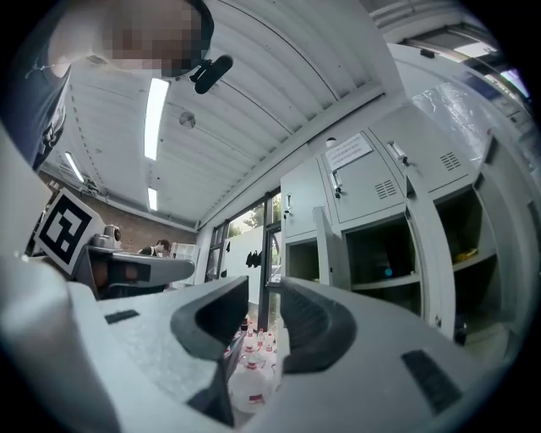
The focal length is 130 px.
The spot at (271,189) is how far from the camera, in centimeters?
224.6 cm.
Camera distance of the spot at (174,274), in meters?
0.125 m.
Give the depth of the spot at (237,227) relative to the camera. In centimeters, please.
297.5 cm.
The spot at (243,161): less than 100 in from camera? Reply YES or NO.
YES.
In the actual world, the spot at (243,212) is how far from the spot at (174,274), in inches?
111.5 in.
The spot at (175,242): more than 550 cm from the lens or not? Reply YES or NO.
NO.
